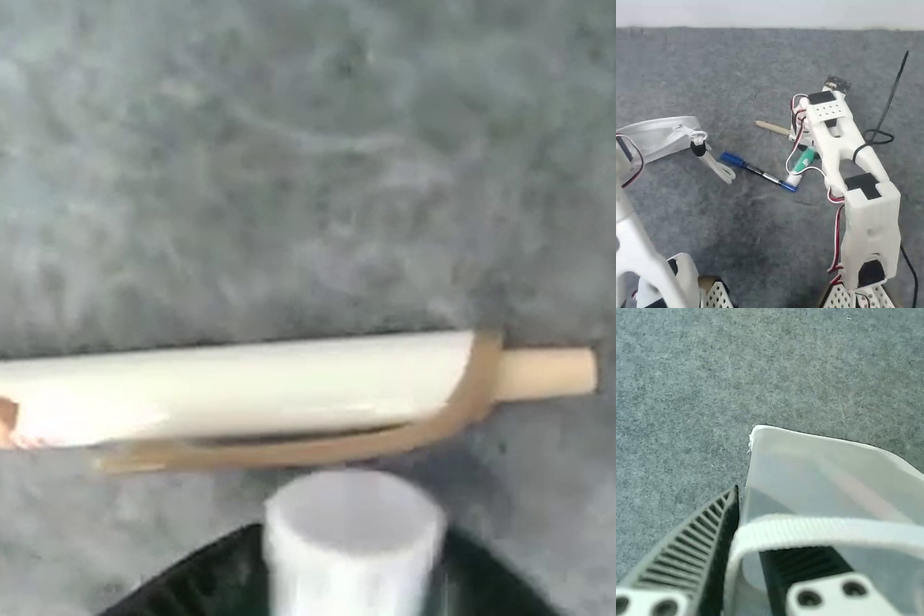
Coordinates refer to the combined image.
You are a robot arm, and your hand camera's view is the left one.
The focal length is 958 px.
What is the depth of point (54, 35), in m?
0.105
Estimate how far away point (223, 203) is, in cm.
11.1
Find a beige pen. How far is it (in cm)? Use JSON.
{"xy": [88, 406], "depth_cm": 11.0}
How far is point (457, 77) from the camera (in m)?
0.104
